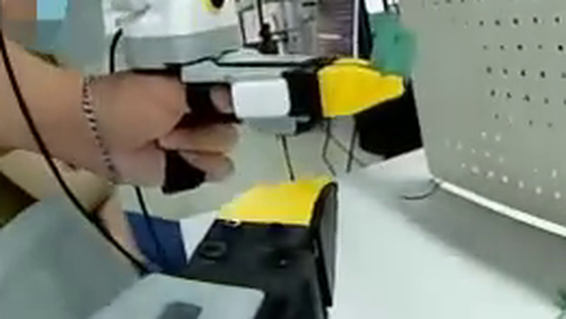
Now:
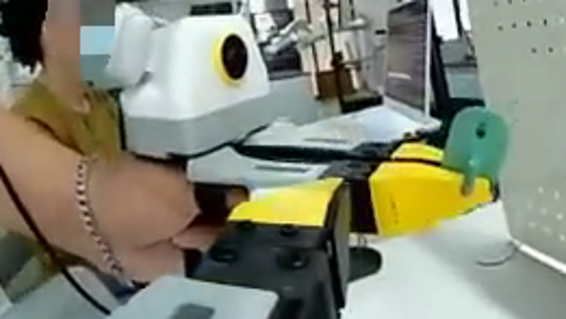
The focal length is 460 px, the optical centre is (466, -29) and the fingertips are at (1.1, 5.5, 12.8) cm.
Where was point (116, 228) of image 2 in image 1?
[115, 131]
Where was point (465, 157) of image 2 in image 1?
[384, 59]
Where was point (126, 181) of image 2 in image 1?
[127, 89]
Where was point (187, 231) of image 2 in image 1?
[174, 132]
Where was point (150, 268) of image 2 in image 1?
[140, 170]
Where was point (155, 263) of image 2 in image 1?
[144, 166]
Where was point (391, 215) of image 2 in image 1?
[334, 98]
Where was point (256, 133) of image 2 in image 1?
[228, 53]
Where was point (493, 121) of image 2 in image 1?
[405, 34]
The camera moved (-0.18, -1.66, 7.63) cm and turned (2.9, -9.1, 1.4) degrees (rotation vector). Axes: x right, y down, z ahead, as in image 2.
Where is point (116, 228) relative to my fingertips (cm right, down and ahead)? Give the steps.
In image 1: (115, 131)
Lens distortion: too large to triangulate
Depth by eye ≈ 14.5 cm
Right of the camera ≈ -16.8 cm
Down from the camera ≈ 12.3 cm
From the fingertips = (right, down, depth) − fingertips = (-16.8, 12.3, 14.5) − (1.1, 5.5, 12.8) = (-17.9, 6.8, 1.7) cm
Between the fingers? no
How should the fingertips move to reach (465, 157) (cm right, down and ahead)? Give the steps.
In image 1: (384, 59)
Lens distortion: too large to triangulate
Depth by eye ≈ 17.7 cm
Right of the camera ≈ 0.0 cm
Down from the camera ≈ 7.6 cm
From the fingertips = (right, down, depth) − fingertips = (0.0, 7.6, 17.7) − (1.1, 5.5, 12.8) = (-1.1, 2.1, 4.9) cm
Between the fingers? no
